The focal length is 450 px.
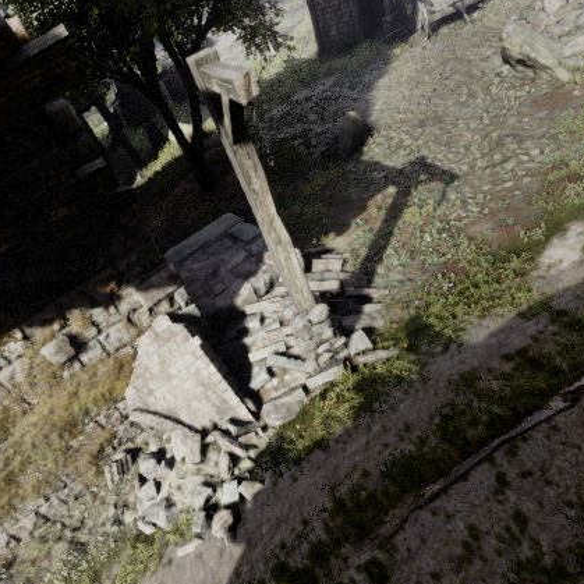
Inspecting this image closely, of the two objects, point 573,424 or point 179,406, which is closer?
point 573,424

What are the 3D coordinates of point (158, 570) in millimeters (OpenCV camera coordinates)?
(-1880, 3911, 5738)

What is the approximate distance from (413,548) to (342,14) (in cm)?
2479

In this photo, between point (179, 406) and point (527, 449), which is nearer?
point (527, 449)

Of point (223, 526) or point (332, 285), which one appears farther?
point (332, 285)

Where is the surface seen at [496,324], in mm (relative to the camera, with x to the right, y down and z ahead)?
(2990, 507, 6642)

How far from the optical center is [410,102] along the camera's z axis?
14.1 meters

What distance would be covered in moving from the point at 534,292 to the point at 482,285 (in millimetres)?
759

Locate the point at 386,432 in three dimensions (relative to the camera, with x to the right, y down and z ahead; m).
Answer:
(1.30, 1.97, 6.02)

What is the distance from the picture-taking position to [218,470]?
21.3 feet

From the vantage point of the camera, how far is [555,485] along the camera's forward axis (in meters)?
4.73

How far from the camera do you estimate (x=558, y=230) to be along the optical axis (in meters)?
7.60

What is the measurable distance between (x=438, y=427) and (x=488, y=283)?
9.15 feet

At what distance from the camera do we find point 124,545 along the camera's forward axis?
643 centimetres

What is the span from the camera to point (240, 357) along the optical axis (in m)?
7.87

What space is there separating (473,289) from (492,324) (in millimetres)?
886

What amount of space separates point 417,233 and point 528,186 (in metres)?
2.18

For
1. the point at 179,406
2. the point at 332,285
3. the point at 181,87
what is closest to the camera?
the point at 179,406

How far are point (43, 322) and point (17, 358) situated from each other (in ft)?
2.20

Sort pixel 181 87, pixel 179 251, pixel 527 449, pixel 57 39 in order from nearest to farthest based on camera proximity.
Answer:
pixel 57 39, pixel 527 449, pixel 179 251, pixel 181 87

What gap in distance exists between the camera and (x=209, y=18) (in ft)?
50.5

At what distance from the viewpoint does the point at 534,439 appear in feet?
17.1

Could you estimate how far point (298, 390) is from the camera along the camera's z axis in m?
7.11
